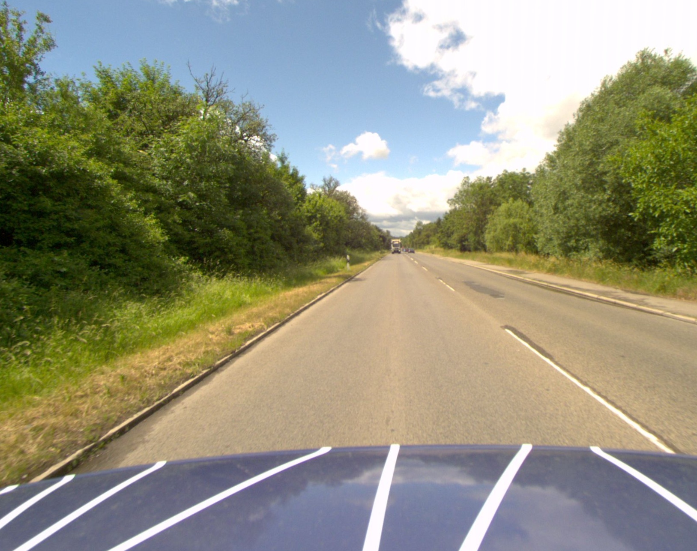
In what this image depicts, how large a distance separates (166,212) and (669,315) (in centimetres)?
1635

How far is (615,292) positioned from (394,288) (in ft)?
26.4

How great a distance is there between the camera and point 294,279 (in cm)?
1765

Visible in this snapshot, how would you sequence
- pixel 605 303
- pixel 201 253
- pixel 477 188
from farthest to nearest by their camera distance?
pixel 477 188
pixel 201 253
pixel 605 303

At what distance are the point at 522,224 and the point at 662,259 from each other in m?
22.9

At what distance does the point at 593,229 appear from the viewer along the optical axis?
16.5 meters

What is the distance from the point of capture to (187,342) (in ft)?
24.8

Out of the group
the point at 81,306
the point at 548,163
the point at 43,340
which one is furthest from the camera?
the point at 548,163

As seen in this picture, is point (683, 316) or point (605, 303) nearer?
point (683, 316)

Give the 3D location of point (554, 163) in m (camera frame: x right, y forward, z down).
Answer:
(12.90, 22.45, -6.98)

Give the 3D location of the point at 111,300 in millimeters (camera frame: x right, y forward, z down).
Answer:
(-5459, 10030, 541)

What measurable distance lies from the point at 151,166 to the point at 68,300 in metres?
10.6

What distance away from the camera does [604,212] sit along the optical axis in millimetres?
16223

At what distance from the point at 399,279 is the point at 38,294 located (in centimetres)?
1329

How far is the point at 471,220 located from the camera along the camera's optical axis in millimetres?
57054

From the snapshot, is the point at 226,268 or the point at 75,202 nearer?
the point at 75,202

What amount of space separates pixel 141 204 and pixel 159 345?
8436mm

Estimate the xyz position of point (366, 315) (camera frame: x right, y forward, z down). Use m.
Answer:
(0.51, 9.67, 0.97)

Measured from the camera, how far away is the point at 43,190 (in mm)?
9241

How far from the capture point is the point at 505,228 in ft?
122

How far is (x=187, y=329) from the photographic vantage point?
29.2 ft

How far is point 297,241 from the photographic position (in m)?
27.2

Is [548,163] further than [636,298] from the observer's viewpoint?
Yes
